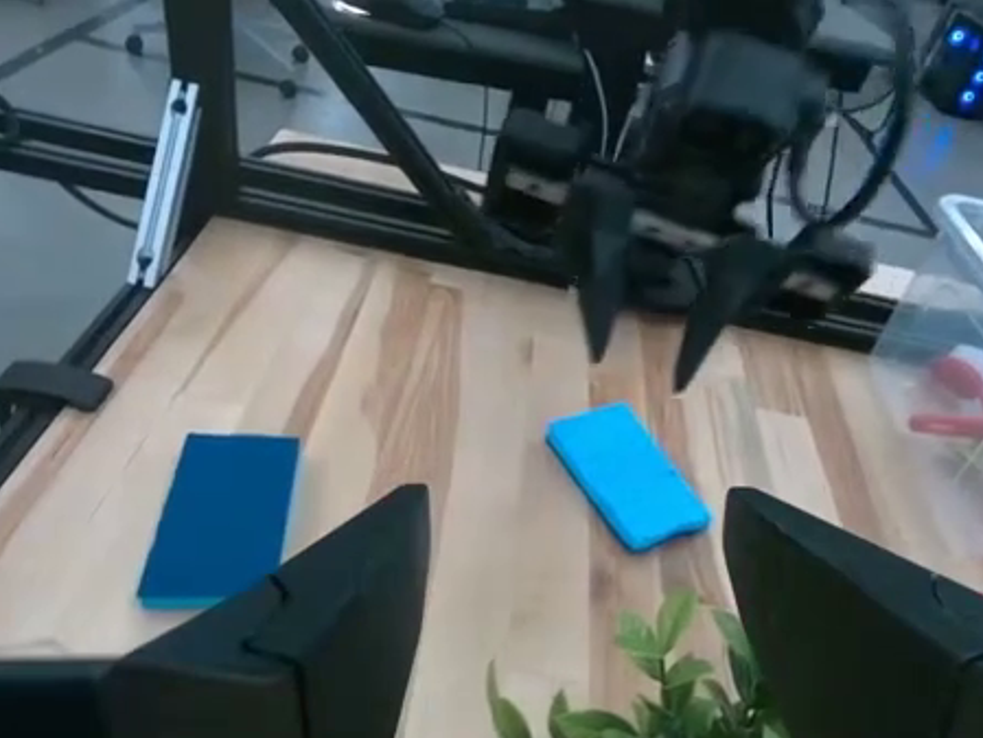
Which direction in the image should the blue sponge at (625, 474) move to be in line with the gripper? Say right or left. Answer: left
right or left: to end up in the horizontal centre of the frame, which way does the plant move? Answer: left
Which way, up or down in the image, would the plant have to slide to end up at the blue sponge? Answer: up
